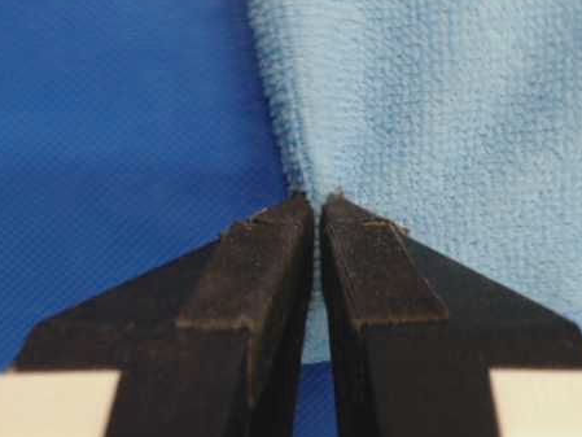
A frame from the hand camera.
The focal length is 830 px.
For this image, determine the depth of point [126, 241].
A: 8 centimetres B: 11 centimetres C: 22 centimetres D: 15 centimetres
D
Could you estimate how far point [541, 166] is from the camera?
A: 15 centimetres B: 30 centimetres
A
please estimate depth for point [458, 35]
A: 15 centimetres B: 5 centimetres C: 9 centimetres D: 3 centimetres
A
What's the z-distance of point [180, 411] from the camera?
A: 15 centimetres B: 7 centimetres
B
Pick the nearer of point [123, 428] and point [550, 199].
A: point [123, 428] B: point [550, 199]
A
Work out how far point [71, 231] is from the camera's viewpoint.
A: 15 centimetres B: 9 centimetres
A
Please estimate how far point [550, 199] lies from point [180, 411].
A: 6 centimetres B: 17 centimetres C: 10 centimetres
C
